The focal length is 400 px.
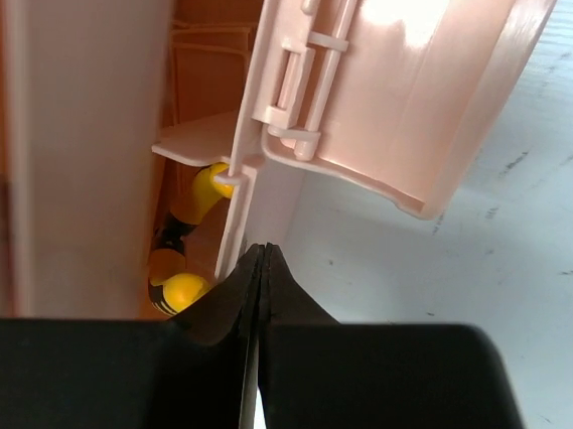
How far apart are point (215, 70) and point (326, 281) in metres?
0.135

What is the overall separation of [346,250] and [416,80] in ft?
0.467

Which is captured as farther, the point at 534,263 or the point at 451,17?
the point at 534,263

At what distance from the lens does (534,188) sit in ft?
0.596

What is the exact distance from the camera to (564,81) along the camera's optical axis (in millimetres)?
164

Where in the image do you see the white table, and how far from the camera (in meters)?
(483, 295), 0.207 meters

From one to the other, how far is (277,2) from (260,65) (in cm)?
1.5

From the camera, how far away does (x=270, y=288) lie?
0.330 feet

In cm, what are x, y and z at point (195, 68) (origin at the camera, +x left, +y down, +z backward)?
(4.8, -7.6, -20.5)

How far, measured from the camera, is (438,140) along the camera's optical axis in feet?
0.316

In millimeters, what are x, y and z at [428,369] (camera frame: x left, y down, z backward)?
(-12, 13, -32)

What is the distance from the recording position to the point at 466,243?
0.201 m

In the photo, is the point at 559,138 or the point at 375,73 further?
the point at 559,138

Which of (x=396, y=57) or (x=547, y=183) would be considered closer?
(x=396, y=57)

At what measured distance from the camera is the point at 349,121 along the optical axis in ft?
0.343

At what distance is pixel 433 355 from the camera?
3.3cm

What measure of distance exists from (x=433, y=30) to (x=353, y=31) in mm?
19

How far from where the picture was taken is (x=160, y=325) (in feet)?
0.116
